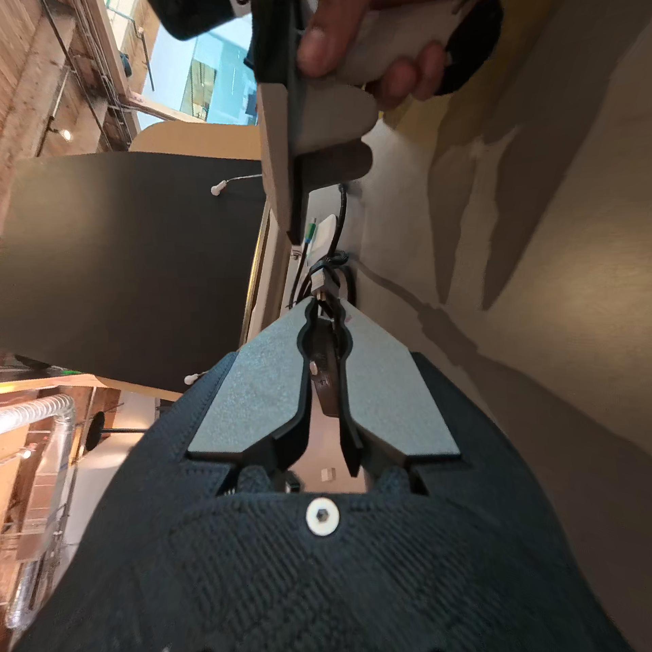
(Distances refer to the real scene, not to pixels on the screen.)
The segment joining point <365, 582> and point <594, 358> has a length of 117 millimeters.
The distance between the camera and point <211, 197> comes out to 330 millimeters.
In the depth comparison of point <563, 132> and point <365, 582>, the closer one is point <365, 582>.
Measured point to point, point <211, 197> and point <563, 132> are 328 millimeters apart.
The distance between the camera and point <559, 363> comes out to 114 millimeters.
